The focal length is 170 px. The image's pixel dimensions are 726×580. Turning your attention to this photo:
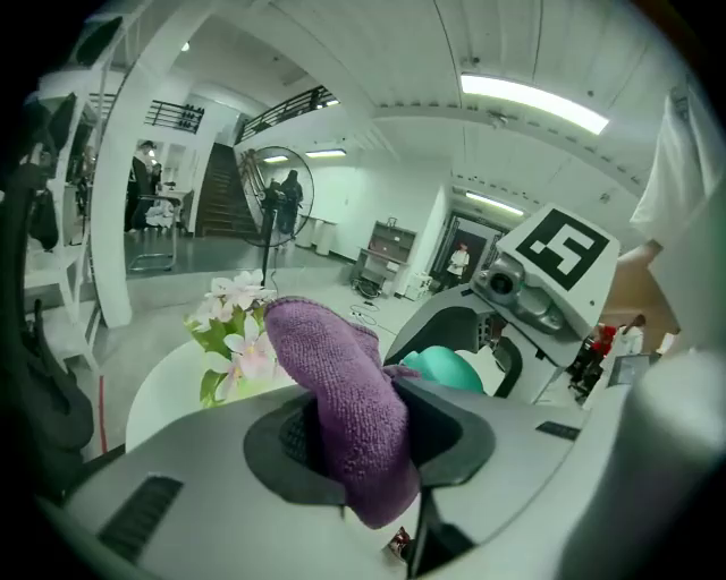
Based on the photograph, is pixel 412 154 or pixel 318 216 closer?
pixel 412 154

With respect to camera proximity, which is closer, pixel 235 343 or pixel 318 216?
pixel 235 343

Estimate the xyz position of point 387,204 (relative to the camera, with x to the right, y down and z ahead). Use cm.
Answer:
(42.9, -178.9, 325.7)

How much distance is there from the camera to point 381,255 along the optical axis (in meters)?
3.173

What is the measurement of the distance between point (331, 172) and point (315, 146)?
34.38 inches

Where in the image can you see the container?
(445,368)

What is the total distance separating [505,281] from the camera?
116mm

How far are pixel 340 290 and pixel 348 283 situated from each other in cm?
46.0

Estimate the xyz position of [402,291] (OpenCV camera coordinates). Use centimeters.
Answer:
(73.2, -0.7, 345.8)

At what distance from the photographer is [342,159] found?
138.79 inches

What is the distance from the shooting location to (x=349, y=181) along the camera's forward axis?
353.2 cm

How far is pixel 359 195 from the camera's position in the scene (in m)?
3.489

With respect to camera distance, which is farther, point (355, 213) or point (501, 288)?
point (355, 213)

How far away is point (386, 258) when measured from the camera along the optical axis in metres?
3.120

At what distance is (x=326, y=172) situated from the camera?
3755 mm

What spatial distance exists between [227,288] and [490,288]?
1.067ft

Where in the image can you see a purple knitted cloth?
(342, 398)

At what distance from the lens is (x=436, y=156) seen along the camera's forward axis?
2672mm

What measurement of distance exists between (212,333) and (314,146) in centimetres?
511.5
